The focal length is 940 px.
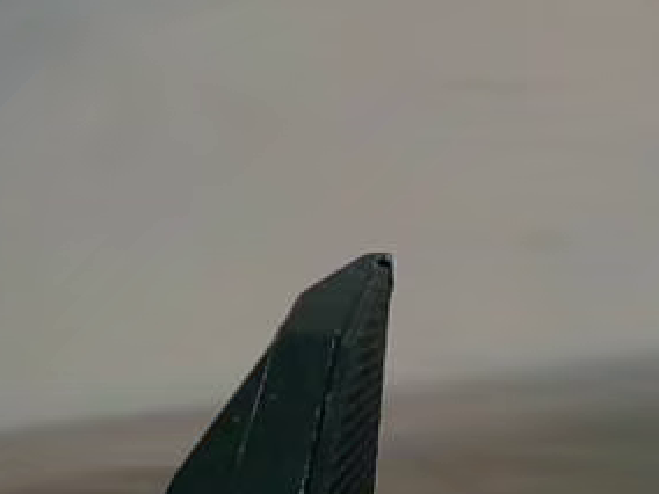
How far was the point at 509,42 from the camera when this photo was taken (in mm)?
924

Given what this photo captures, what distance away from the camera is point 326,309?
0.095 metres

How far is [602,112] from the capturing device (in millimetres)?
813

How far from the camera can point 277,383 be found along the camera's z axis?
8.5 centimetres

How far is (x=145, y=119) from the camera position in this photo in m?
0.853

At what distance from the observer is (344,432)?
83 millimetres

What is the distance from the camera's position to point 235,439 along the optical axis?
0.265 feet

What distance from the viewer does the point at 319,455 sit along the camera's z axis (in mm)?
78

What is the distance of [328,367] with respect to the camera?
0.085 meters
